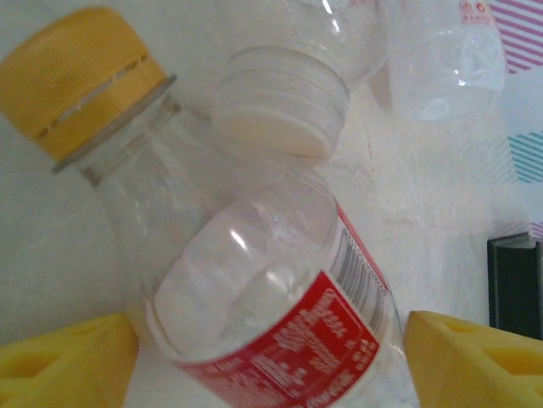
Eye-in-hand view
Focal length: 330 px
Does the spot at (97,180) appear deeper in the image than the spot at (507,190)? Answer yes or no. no
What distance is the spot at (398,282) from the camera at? About 21.5 cm.
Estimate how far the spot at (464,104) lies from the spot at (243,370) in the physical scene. Estimated: 17.2 cm.
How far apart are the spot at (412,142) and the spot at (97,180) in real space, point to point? 21.0 cm
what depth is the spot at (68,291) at About 9.1 cm from the camera.
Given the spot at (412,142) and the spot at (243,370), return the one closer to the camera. The closer one is the spot at (243,370).
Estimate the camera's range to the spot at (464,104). It's 17.2 cm away.
